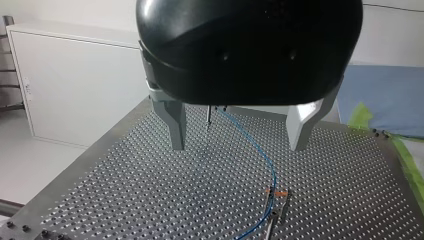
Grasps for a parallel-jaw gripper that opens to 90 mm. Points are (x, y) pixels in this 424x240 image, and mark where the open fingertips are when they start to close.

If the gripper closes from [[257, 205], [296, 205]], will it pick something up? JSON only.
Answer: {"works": true}

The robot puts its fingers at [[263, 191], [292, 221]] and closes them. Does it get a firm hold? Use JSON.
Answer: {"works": true}

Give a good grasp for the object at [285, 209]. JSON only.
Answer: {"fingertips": [[265, 190], [290, 222]]}

